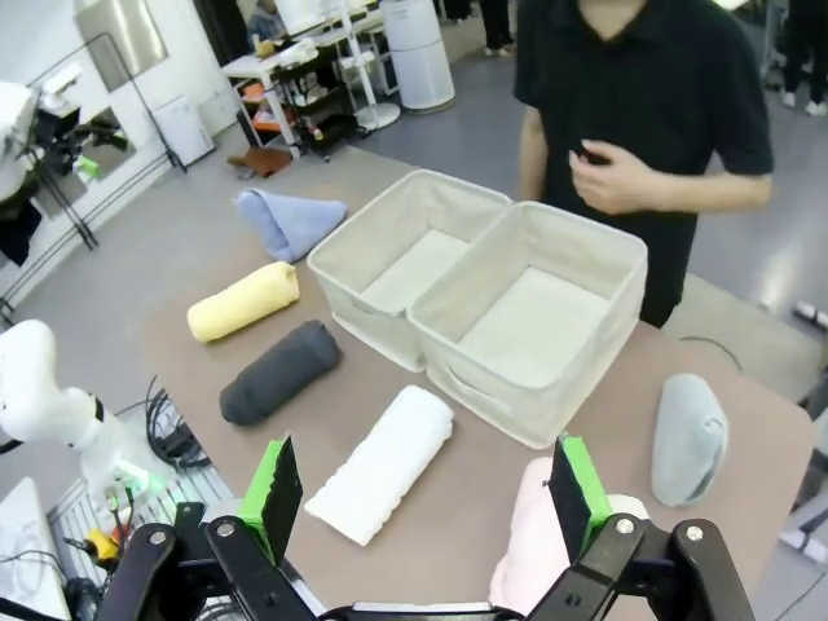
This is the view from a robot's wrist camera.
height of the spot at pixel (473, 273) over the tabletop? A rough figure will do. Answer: About 4 in
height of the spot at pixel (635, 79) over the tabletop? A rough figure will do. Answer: About 13 in
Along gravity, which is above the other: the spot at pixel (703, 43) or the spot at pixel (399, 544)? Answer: The spot at pixel (703, 43)
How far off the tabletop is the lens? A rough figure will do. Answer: About 23 in
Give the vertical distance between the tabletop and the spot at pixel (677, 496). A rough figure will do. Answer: About 1 in
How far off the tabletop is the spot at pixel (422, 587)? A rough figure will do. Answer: About 0 in
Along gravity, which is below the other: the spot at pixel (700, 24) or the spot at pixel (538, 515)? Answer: The spot at pixel (538, 515)
